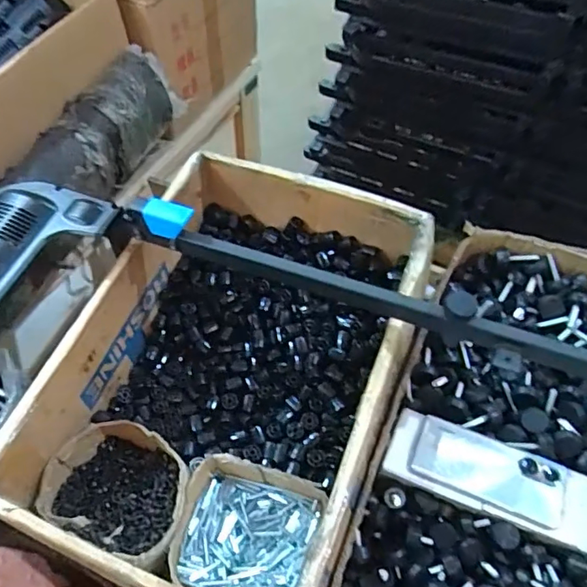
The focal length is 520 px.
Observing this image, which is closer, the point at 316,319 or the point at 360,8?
the point at 316,319

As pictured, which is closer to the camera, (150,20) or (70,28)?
(70,28)

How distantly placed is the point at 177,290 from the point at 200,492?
0.976 feet

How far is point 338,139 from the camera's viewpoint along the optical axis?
1613 mm

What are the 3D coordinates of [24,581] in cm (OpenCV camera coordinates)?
(-26.5, 28.4, 48.3)

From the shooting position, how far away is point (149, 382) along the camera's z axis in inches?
28.00

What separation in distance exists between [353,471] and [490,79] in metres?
1.082

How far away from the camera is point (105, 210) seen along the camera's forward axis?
613 mm

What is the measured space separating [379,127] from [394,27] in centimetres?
30.1

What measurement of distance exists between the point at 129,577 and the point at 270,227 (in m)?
0.513

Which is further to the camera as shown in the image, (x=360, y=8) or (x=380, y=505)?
(x=360, y=8)

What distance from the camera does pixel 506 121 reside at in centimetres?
133.2

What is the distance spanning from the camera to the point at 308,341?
2.283ft

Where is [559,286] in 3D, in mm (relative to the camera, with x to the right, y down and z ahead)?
(349, -7, 716)

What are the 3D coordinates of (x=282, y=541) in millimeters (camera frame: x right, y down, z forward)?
(-12, 282, 579)

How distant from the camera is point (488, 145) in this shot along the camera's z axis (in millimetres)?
1406

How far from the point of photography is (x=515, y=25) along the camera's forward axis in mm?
1126

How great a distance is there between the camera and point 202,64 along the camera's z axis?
1.028m

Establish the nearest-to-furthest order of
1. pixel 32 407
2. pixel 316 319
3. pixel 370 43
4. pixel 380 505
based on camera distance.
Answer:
1. pixel 32 407
2. pixel 380 505
3. pixel 316 319
4. pixel 370 43

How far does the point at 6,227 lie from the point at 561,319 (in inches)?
27.44

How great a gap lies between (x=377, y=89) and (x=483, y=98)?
0.270 metres

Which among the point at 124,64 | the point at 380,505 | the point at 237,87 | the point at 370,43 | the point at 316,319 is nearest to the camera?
the point at 380,505

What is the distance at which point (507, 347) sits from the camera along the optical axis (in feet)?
1.755
